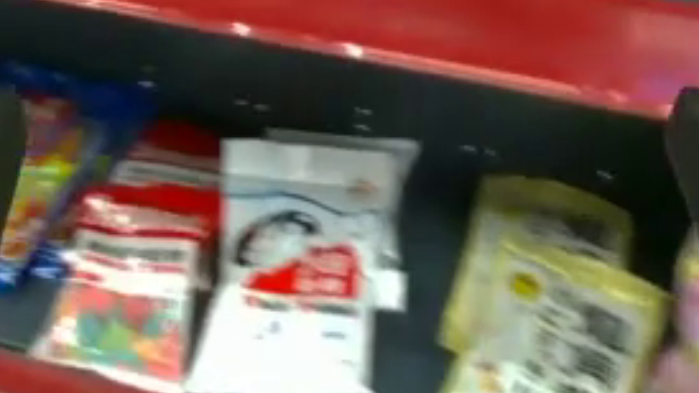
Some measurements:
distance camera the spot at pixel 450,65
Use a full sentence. The camera sees the spot at pixel 450,65 at a depth of 297 millimeters.
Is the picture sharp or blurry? Blurry, with soft details.
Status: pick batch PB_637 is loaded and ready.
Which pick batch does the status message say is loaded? The loaded pick batch is PB_637.
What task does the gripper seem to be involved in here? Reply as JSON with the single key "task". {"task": "picking or placing packaged goods on a shelf"}
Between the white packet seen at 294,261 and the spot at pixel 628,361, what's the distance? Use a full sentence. From the white packet seen at 294,261 to the spot at pixel 628,361 it is 261 millimeters.
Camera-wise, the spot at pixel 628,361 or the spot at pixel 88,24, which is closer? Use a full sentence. Comparing the spot at pixel 628,361 and the spot at pixel 88,24, the smaller distance from the camera belongs to the spot at pixel 628,361.
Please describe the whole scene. Several bags and packets stand in a row against a dark background, with red edges above and below them. There are colorful packets at the left, white ones near the middle and yellowish ones with dark printing to the right. Dark shapes, perhaps gripper fingers, show at the left and right edges.
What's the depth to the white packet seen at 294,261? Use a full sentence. Looking through the camera, the white packet seen at 294,261 is about 672 millimeters away.
